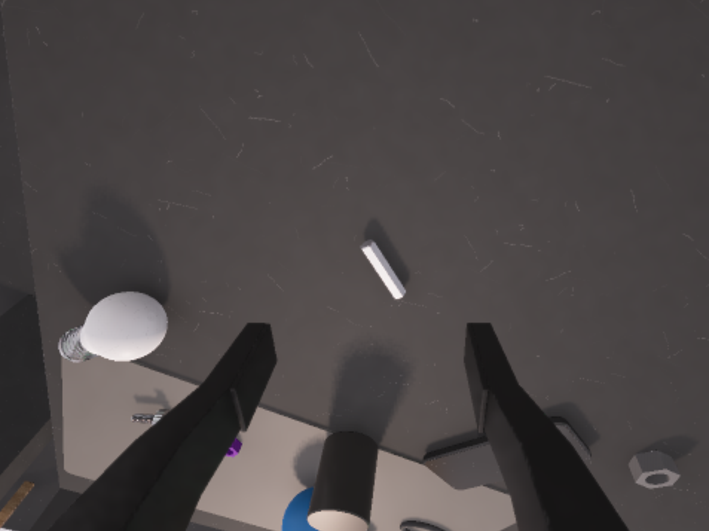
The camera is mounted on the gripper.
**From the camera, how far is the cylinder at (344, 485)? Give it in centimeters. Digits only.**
33

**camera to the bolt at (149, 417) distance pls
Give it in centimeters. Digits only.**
39

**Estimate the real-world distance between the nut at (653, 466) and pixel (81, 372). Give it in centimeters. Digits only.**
51

